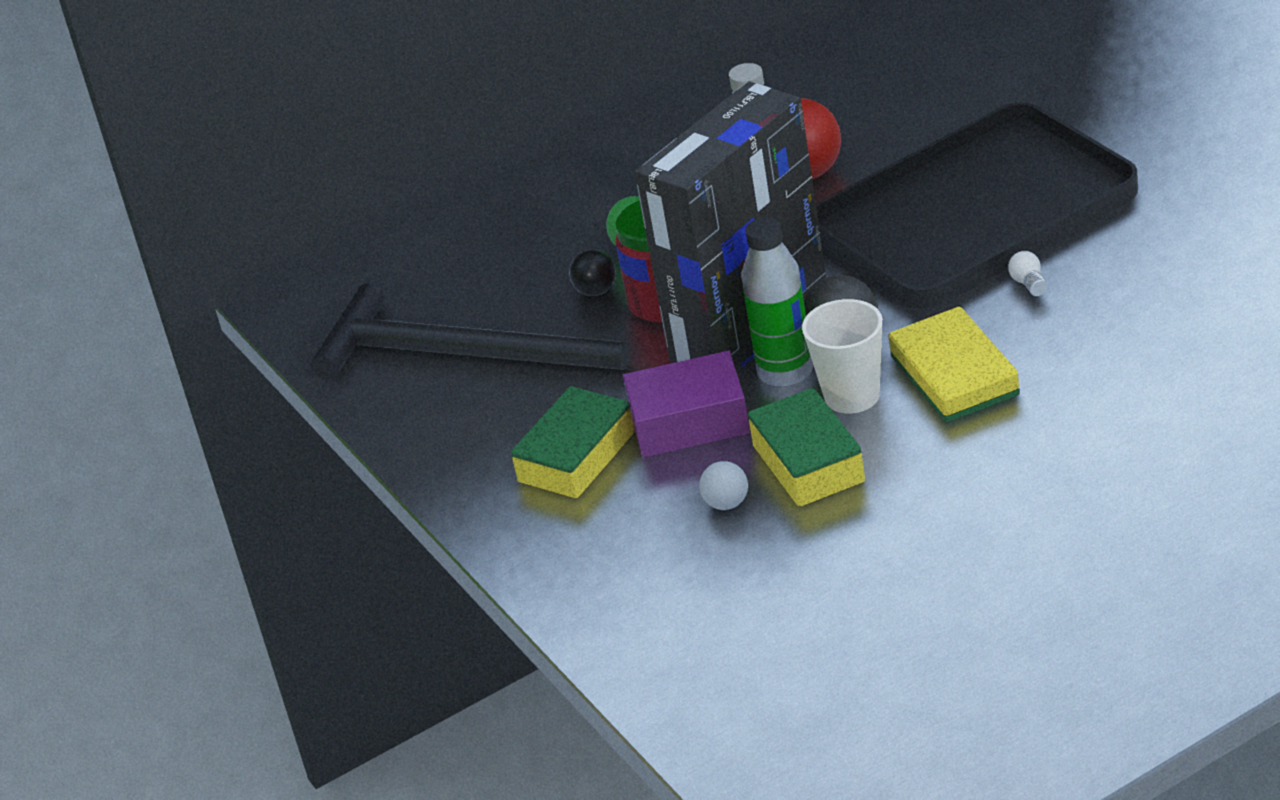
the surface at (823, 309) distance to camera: 2.47 m
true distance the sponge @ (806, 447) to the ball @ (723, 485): 0.08 m
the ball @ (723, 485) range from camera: 2.37 m
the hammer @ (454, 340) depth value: 2.61 m
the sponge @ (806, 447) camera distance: 2.39 m
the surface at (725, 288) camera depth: 2.49 m
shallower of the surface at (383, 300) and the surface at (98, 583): the surface at (383, 300)
